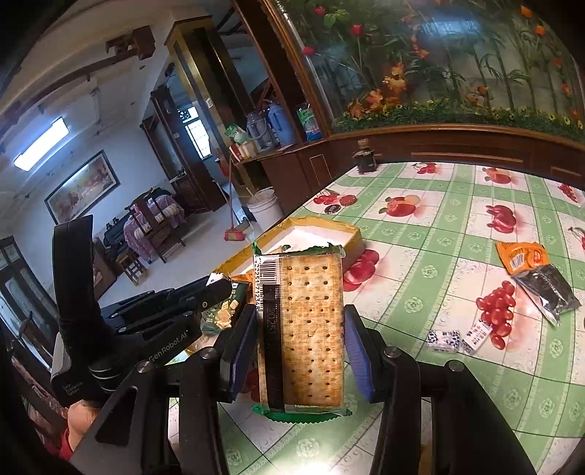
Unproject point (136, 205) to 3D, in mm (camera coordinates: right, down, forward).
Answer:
(-2206, -633, 2451)

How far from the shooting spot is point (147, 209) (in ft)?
8.252

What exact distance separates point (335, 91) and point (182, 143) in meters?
2.989

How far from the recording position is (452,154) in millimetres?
901

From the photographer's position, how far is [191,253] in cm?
266.7

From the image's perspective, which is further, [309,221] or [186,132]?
[186,132]

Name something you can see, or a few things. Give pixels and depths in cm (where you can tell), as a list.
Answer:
- orange packet [523, 258]
- green fruit-print tablecloth [431, 234]: 31.1 cm
- long cracker pack [305, 329]: 11.2 cm
- silver packet [548, 292]

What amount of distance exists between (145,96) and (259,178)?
302.6 cm

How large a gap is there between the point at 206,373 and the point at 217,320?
245 mm

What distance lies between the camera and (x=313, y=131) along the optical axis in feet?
4.658

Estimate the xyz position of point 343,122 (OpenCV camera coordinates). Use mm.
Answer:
(294, -856, 1293)

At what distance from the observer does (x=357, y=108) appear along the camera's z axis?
1159 mm

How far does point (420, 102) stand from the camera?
2.969ft

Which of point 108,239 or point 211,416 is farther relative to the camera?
point 108,239

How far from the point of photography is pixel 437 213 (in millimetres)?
345

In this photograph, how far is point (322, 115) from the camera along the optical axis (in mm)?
1301

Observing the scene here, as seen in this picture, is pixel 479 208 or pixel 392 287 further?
pixel 479 208

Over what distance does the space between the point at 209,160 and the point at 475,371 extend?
15.388ft
